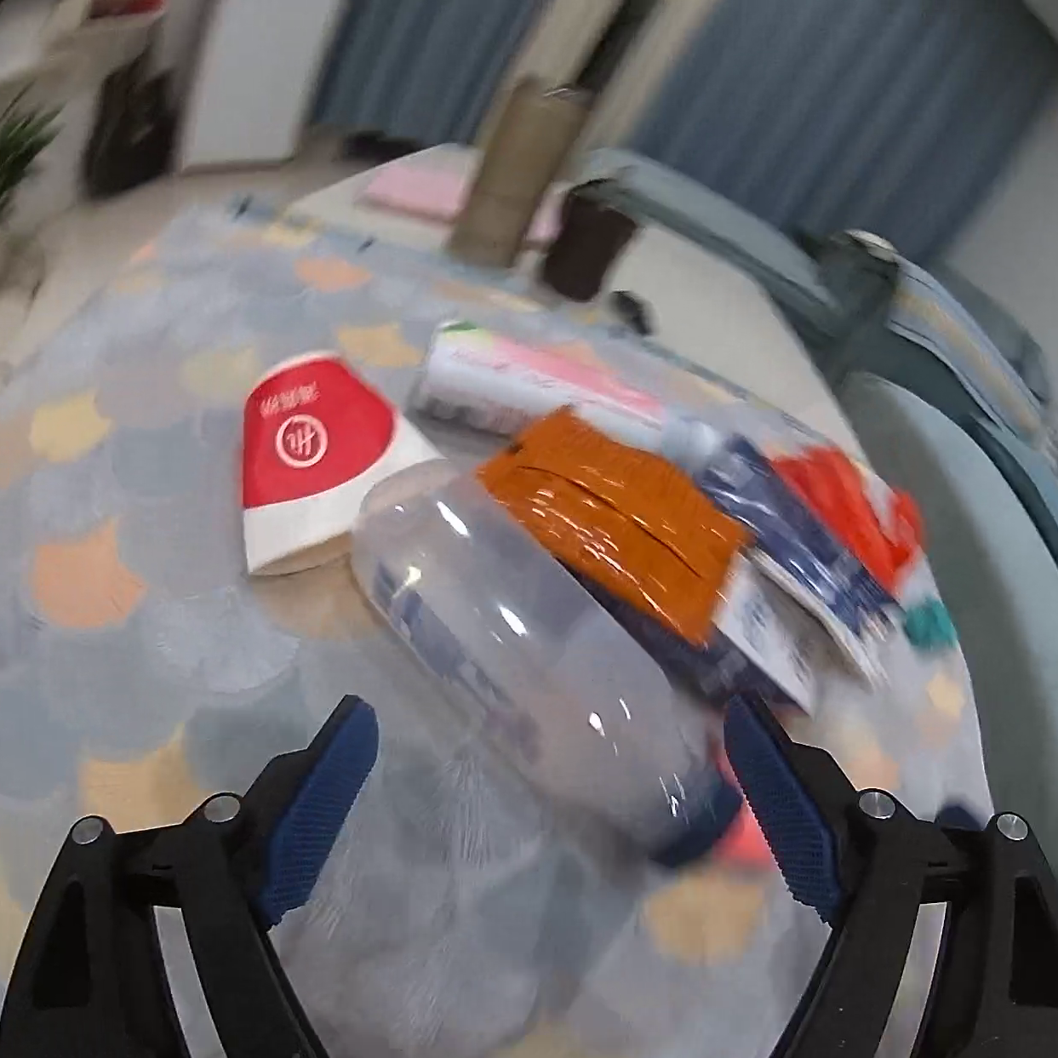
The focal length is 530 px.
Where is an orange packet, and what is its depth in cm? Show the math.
Location: (621, 510)
Edges: (513, 444), (724, 582)
Span in pixels = √((724 - 513)² + (582 - 444)²) = 252 px
True span ≈ 10.5 cm
Depth = focal length × true span / span in pixels = 530 × 10.5 / 252 = 22.1 cm
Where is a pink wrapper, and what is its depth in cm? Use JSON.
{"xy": [743, 837], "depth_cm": 17.0}
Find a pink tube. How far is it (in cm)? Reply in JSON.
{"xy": [552, 388], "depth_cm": 24.6}
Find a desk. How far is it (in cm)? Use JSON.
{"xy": [126, 646], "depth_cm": 13.6}
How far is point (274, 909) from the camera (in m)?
0.057
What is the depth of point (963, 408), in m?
0.939
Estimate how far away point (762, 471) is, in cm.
25.2
